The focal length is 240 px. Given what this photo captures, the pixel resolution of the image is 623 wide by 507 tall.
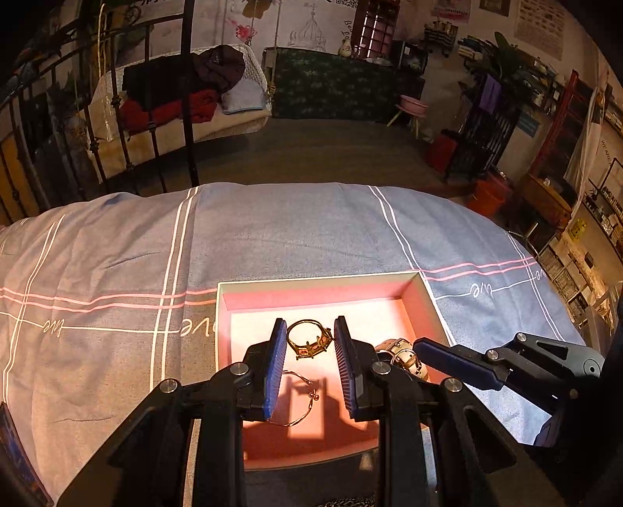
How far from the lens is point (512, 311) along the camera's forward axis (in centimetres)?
27.8

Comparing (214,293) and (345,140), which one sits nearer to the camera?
(214,293)

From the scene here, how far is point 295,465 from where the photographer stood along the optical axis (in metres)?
0.113

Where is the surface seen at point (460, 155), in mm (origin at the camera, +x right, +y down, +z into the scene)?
(1211, -876, 1525)

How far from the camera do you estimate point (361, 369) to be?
0.081 metres

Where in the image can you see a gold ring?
(308,343)

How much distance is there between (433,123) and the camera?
228.7 centimetres

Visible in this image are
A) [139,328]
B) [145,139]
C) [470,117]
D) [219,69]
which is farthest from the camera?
[470,117]

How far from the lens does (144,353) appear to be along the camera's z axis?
189 mm

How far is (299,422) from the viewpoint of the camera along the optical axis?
171 millimetres

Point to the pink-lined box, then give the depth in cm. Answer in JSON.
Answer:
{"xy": [321, 282], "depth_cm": 21.4}

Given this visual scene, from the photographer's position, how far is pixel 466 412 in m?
0.052

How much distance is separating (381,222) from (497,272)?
0.229 m

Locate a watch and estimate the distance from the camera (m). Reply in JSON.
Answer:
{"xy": [401, 353], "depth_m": 0.168}

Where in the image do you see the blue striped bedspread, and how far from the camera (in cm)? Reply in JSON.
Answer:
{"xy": [117, 254], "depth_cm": 25.3}

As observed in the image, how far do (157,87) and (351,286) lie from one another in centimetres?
148.7

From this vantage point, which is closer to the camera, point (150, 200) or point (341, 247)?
point (341, 247)

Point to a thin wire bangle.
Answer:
[302, 402]

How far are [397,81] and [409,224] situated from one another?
9.108 feet

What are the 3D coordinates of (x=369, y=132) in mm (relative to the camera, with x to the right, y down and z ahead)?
(587, -1320, 2108)

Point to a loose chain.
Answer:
(351, 501)

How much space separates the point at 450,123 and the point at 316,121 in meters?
1.586

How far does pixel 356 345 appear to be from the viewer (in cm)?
9.6
